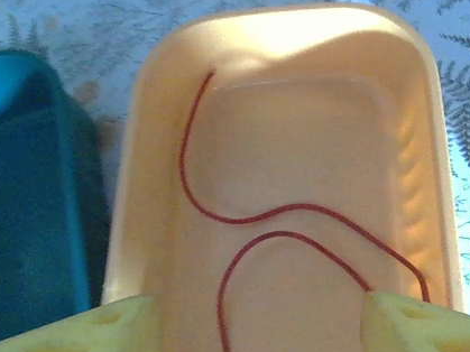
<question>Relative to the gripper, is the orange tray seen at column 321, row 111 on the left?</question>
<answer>no</answer>
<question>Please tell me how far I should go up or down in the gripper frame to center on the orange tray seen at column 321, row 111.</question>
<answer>down by 2.7 cm</answer>
